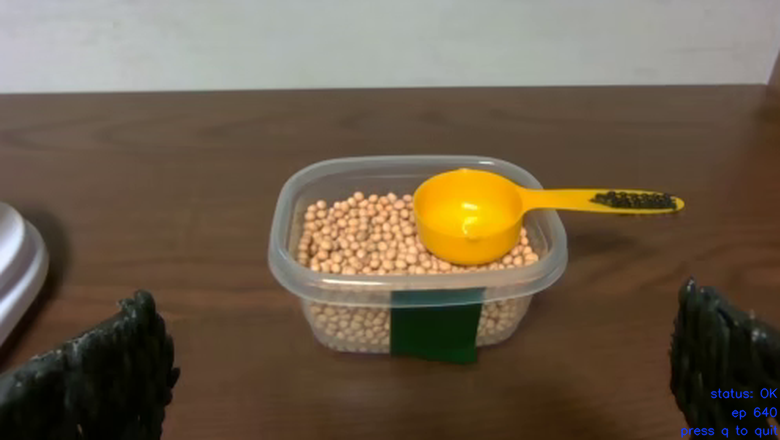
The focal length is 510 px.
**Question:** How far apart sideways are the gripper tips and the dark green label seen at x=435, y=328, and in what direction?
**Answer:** About 1.3 cm to the right.

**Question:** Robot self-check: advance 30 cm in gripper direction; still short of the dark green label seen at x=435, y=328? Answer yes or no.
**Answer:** no

